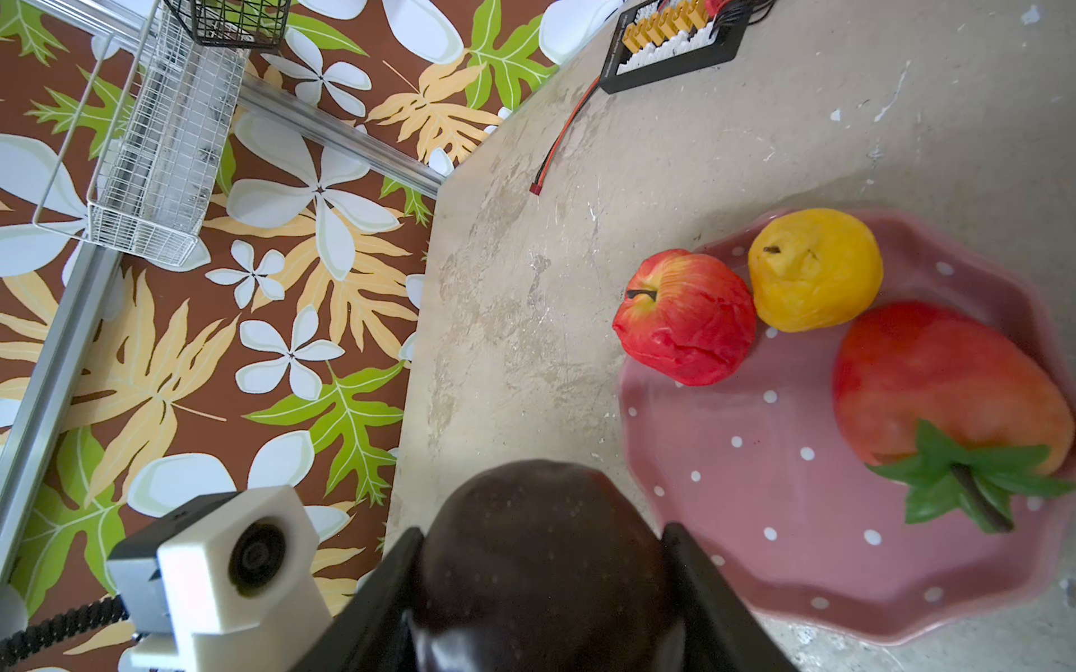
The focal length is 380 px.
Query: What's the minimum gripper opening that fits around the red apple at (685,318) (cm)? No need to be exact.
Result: 7 cm.
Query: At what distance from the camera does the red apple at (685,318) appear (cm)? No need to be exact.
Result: 19 cm.
